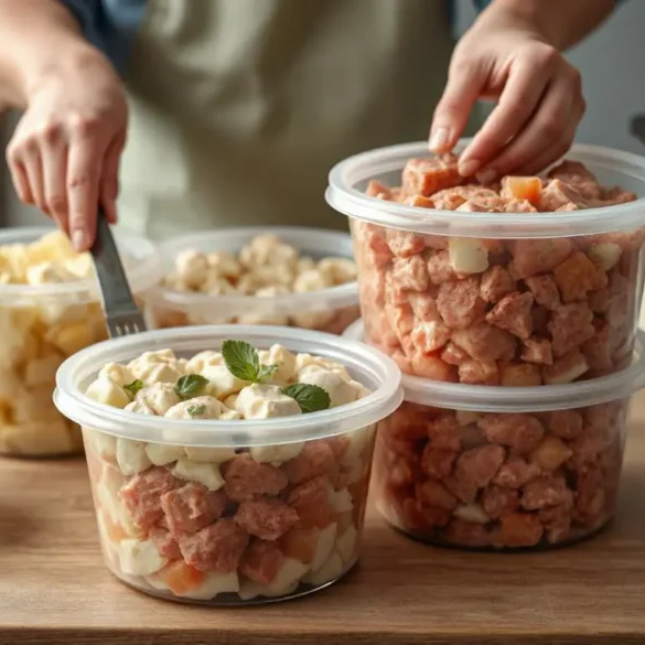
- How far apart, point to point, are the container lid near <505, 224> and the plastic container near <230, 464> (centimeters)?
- Close to 20 centimeters.
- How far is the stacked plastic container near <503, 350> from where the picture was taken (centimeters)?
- It's roughly 113 centimeters from the lens.
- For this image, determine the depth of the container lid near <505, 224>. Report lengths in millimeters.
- Depth: 1100 millimeters.
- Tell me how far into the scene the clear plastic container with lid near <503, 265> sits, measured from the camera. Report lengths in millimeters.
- Looks like 1115 millimeters.
